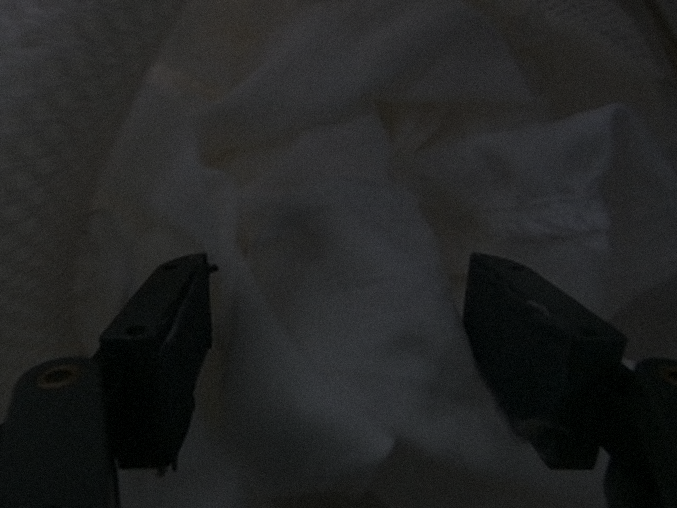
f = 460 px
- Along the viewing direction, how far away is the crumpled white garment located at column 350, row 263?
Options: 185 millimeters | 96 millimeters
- 96 millimeters
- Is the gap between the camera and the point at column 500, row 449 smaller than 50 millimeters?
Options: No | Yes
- No
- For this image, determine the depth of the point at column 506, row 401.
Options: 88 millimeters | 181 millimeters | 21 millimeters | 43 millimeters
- 88 millimeters
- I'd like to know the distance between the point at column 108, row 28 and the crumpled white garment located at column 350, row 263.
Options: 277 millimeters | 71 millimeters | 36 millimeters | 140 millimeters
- 71 millimeters
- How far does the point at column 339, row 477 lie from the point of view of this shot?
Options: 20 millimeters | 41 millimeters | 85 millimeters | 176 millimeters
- 85 millimeters
